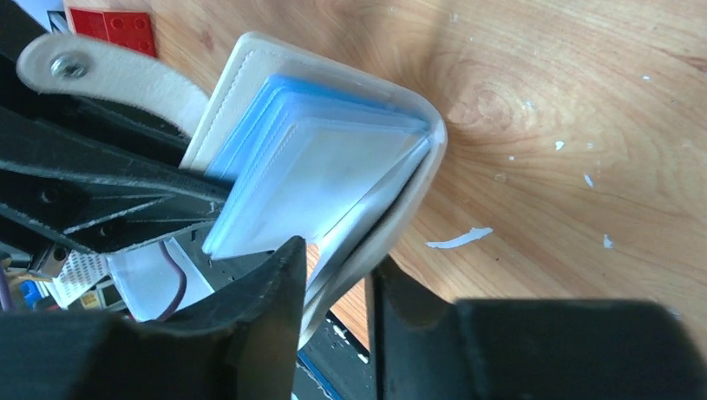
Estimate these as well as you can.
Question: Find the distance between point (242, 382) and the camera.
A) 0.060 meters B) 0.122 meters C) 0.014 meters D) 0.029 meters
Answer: A

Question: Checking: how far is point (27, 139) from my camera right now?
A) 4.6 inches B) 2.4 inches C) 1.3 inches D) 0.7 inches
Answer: A

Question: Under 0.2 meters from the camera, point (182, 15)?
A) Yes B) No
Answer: B

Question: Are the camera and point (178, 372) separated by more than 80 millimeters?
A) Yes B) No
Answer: B

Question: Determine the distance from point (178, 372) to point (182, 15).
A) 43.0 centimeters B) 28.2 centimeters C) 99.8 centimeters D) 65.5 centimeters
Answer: B

